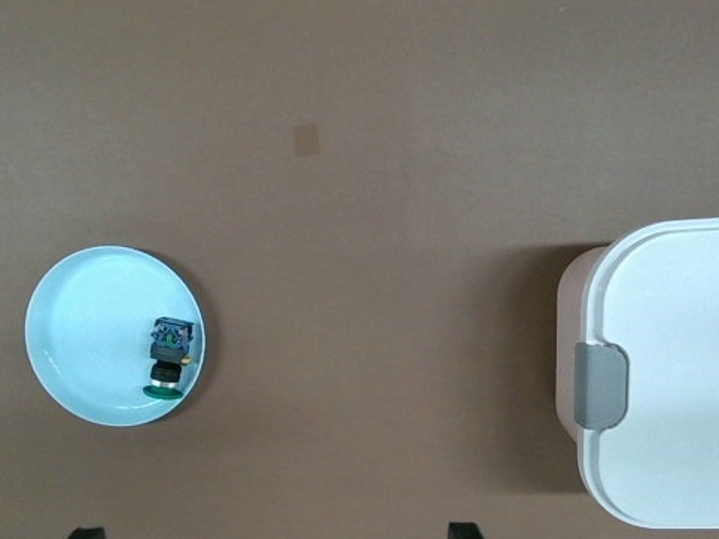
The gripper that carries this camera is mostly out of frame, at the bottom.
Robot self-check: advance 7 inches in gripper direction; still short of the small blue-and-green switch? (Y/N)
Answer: Y
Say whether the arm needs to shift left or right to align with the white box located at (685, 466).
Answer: right
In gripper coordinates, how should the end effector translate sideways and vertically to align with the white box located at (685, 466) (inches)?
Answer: right by 11.3 inches, down by 2.9 inches
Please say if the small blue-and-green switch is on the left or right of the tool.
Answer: left
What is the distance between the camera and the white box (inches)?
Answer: roughly 17.0 inches
